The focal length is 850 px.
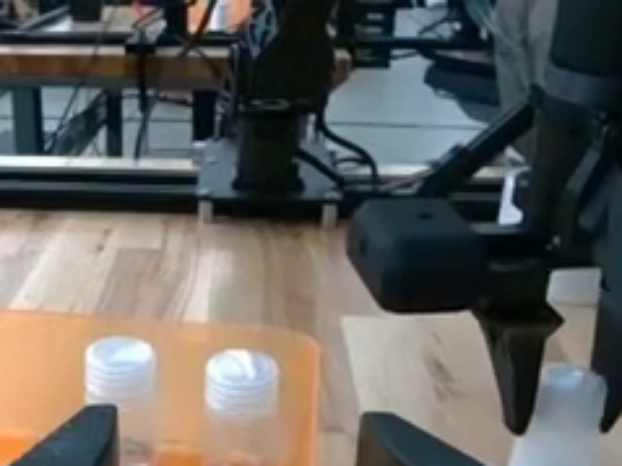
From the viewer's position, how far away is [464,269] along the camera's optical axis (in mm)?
321

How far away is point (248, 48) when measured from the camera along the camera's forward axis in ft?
2.280

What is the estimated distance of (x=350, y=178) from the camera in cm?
79.5

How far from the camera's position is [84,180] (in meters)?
0.780

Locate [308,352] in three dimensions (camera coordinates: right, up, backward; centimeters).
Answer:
(-0.2, -5.5, -38.8)

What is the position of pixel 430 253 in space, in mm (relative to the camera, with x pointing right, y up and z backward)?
(42, -8, -318)

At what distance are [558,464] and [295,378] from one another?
0.120 metres

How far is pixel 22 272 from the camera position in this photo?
608mm

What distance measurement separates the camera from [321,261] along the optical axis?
66.2 cm

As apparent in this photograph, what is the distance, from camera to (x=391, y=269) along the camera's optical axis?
0.316 meters

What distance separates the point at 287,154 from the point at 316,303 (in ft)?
0.659

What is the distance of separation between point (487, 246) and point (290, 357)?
10.6cm

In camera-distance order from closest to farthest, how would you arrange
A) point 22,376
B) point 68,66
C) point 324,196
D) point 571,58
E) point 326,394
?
point 571,58
point 22,376
point 326,394
point 324,196
point 68,66

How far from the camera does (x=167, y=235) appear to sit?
0.700 m

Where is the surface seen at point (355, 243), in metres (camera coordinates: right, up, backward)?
(0.016, -0.005, -0.347)

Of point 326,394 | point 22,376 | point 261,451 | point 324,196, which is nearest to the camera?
point 261,451

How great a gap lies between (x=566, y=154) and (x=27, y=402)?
0.890ft

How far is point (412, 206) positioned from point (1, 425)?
0.765ft

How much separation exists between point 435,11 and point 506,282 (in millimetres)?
2639

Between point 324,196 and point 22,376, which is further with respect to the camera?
point 324,196

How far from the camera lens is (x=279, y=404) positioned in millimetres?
377

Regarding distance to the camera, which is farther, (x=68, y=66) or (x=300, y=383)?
(x=68, y=66)
